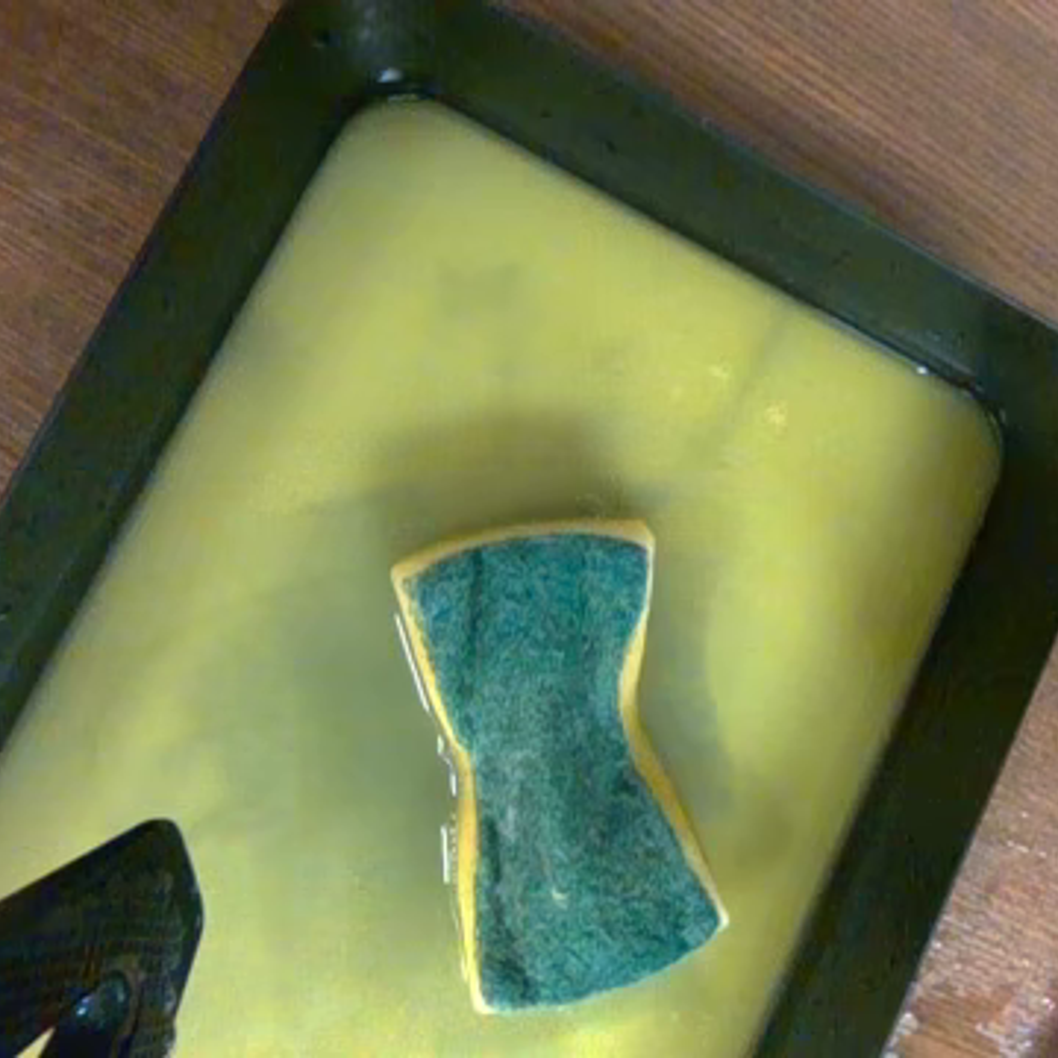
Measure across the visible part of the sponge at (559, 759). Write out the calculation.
Real size ~ 9.1 cm
Edges: (515, 531), (603, 987)
Size in pixels = sqrt((603 - 515)**2 + (987 - 531)**2) = 464 px
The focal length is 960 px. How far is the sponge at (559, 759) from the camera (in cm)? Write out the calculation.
Depth = focal length * real size / size in pixels = 960 * 9.1 / 464 = 18.8 cm
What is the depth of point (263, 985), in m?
0.199
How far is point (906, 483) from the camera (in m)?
0.232
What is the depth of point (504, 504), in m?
0.213
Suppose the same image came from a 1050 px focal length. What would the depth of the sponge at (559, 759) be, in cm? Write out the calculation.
Depth = focal length * real size / size in pixels = 1050 * 9.1 / 464 = 20.6 cm
